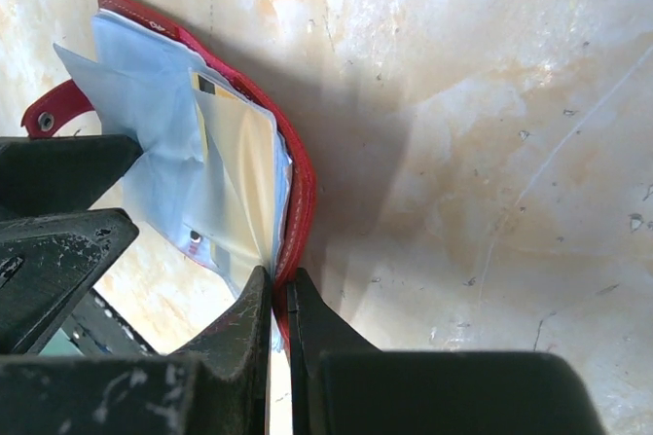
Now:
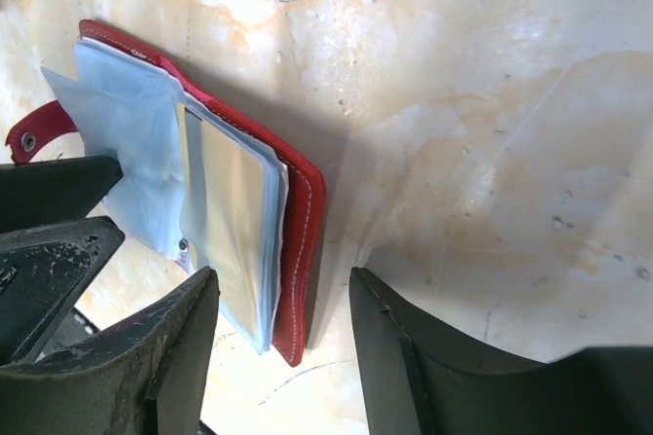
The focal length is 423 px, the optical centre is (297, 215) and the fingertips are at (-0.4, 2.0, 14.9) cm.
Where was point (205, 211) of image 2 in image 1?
[222, 197]
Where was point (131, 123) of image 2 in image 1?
[150, 102]
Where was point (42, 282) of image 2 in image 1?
[48, 274]
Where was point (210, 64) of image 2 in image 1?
[234, 36]
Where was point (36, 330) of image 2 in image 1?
[40, 323]
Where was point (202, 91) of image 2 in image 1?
[227, 66]
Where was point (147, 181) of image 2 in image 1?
[165, 162]
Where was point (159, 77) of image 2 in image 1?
[177, 52]
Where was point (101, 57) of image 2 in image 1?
[119, 31]
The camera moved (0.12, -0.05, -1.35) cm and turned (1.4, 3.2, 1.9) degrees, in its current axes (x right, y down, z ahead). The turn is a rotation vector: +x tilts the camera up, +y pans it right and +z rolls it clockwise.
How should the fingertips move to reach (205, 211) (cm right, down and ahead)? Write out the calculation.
In image 1: (222, 197)
Lens distortion: small
Without the rotation = (222, 197) rotated by (-1.4, -3.2, -1.9) degrees = (197, 210)
Disparity in x = 197 - 205 = -8 px, too small to triangulate
Depth ≈ 17.3 cm
Right of the camera = (x - centre x) * depth / focal length = (205 - 297) * 17.3 / 423 = -3.8 cm
Down from the camera = (y - centre y) * depth / focal length = (211 - 215) * 17.3 / 423 = -0.2 cm
Offset = (right, down, depth) - fingertips = (-3.8, -0.2, 17.3) - (-0.4, 2.0, 14.9) = (-3.4, -2.2, 2.4) cm
Between the fingers? no
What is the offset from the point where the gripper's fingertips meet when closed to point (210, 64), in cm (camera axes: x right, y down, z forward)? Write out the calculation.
In image 1: (234, 36)
Lens distortion: small
Without the rotation = (234, 36) rotated by (-1.4, -3.2, -1.9) degrees = (205, 49)
Disparity in y = 49 - 64 = -15 px
Pixels from centre = 49 - 215 = -166 px
Depth = (focal length * move down - pixels from centre * move ahead) / disparity = (423 * (-0.05) - (-166) * (-1.35)) / (-15) = (-21.15 - 224.1) / (-15) = -245.25 / (-15) = 16.4 cm
Right of the camera = (x - centre x) * depth / focal length = (210 - 297) * 16.4 / 423 = -3.4 cm
Down from the camera = (y - centre y) * depth / focal length = (64 - 215) * 16.4 / 423 = -5.9 cm
Offset = (right, down, depth) - fingertips = (-3.4, -5.9, 16.4) - (-0.4, 2.0, 14.9) = (-3.0, -7.9, 1.5) cm
Between the fingers? no
